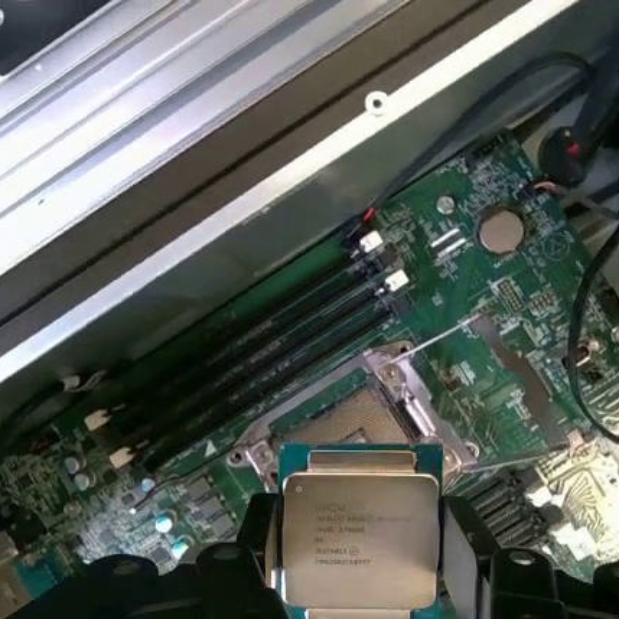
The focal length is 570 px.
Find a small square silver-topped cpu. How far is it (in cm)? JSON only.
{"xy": [361, 533], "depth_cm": 14.2}
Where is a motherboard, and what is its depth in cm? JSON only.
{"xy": [414, 331], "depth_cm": 26.6}
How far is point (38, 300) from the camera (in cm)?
11.8
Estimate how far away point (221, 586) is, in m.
0.096
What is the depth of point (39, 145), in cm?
29.0
